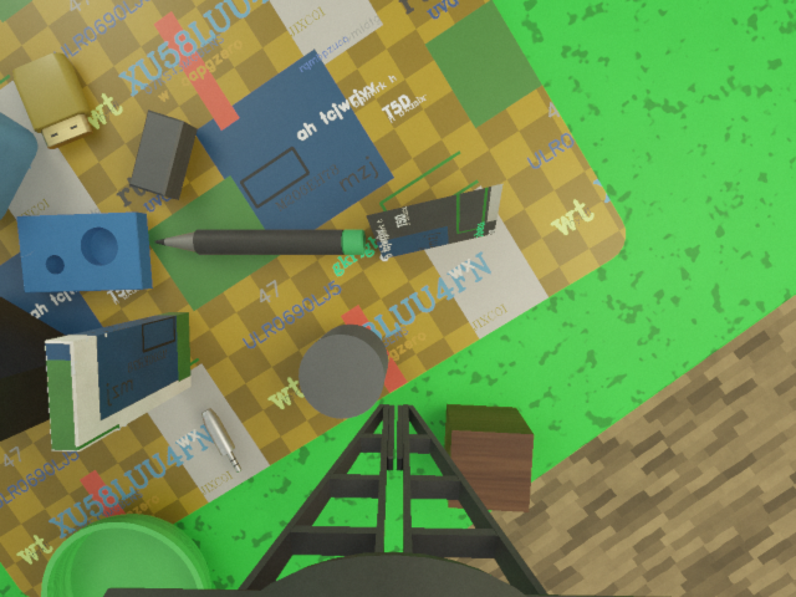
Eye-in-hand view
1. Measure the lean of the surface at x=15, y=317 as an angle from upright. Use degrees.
0
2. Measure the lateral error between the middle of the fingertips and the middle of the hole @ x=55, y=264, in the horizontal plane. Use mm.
206
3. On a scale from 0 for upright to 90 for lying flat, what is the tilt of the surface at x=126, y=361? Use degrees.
0
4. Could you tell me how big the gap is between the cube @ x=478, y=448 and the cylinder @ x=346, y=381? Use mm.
40
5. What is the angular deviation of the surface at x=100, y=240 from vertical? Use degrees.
89
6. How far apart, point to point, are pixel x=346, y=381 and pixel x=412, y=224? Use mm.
88
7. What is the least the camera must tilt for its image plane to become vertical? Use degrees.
84
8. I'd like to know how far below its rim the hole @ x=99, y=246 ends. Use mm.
8
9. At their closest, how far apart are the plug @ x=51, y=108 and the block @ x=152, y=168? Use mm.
36
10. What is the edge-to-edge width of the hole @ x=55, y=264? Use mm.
11
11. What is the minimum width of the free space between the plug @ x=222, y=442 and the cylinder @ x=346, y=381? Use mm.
64
